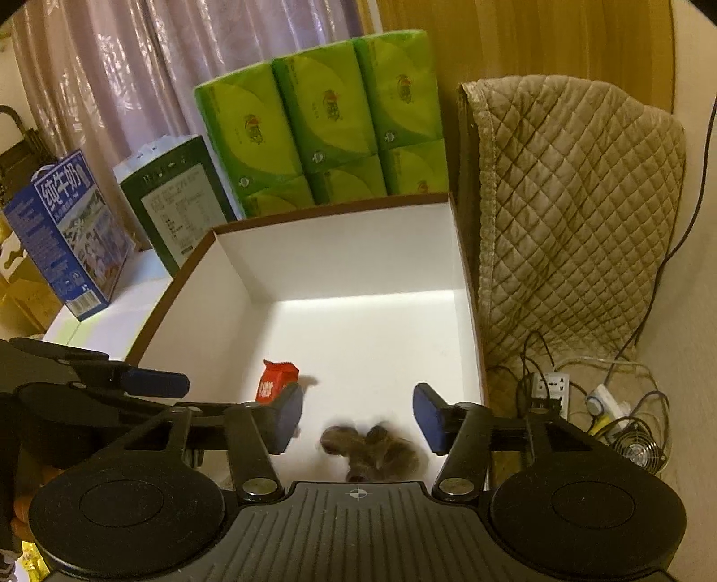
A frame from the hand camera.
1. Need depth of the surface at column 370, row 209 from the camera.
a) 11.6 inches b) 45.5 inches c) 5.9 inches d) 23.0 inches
a)
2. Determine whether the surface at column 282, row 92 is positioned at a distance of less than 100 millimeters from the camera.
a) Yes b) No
b)
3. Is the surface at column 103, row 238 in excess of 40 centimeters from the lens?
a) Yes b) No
a)
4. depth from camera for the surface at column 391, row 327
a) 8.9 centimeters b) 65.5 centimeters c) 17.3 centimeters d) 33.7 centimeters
d)
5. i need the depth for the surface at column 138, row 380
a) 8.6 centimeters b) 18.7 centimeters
b)
